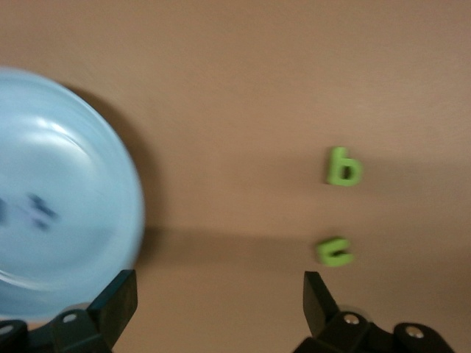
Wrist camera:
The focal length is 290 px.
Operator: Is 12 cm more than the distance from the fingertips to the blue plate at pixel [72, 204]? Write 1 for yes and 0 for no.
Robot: 0
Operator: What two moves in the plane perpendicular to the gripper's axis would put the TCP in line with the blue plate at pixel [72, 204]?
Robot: 13.0 cm to the left and 3.5 cm up
